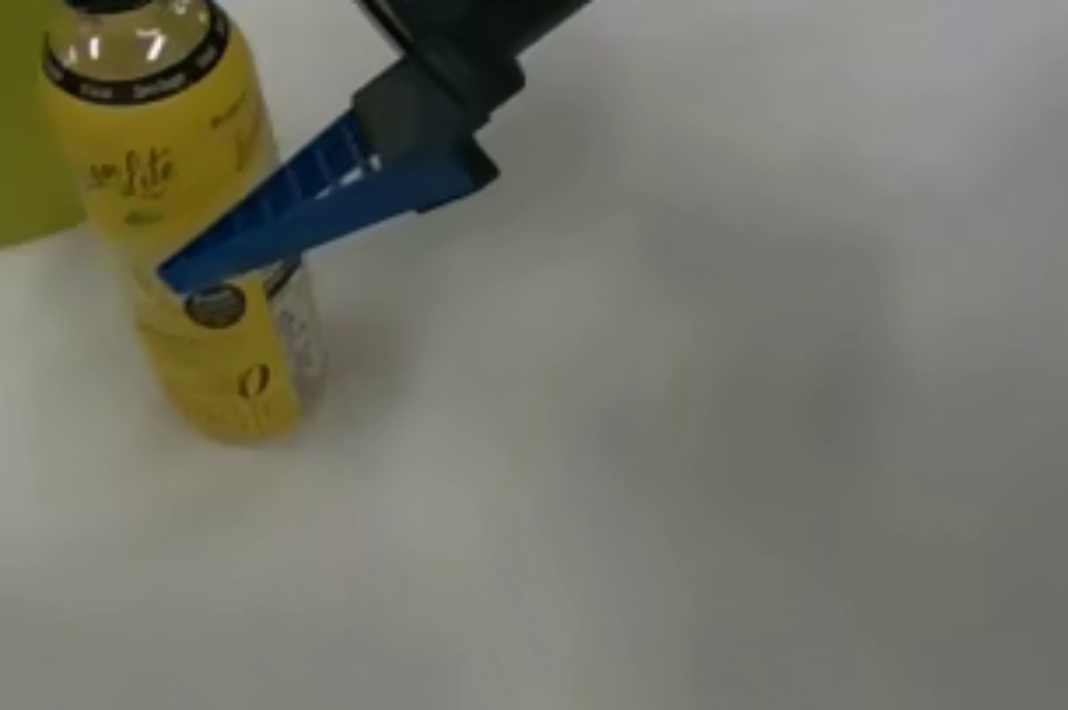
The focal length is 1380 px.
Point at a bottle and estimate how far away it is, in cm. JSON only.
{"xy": [155, 113], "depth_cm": 38.5}
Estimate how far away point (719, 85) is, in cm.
60.1
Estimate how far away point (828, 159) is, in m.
0.57
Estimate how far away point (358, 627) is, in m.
0.46
